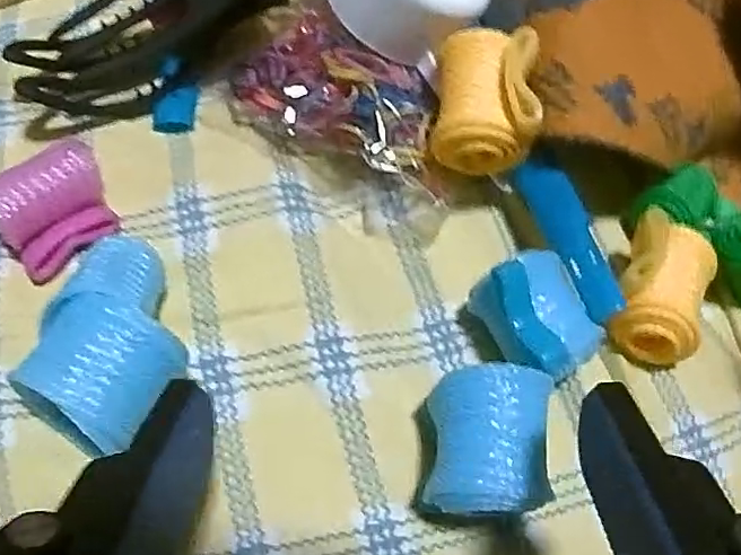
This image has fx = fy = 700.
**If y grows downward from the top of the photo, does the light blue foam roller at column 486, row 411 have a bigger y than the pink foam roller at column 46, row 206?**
yes

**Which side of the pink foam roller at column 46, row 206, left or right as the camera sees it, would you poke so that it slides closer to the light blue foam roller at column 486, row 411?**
left

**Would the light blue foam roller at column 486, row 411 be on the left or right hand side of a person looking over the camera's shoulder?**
right

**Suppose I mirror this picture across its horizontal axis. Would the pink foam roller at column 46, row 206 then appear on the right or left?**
left

